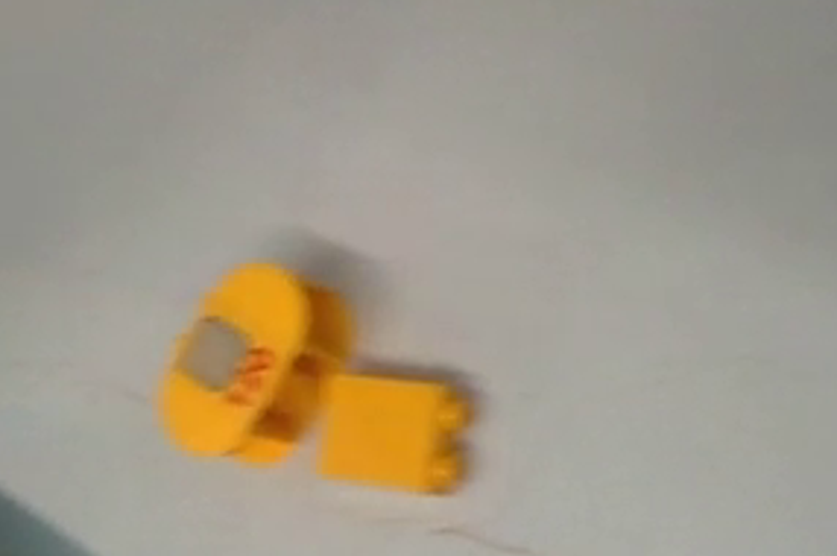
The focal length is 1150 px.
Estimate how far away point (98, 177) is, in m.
0.443
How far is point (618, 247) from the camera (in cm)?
33.9
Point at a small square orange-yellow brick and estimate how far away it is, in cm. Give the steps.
Location: (390, 431)
Opposite edges: (320, 424), (462, 438)
Size in the image = √((462 - 320)² + (438 - 424)²) = 143 px
True size ≈ 4.3 cm
Distance from the camera = focal length · true size / size in the image = 1150 · 4.3 / 143 = 34.6 cm
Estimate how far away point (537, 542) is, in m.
0.323
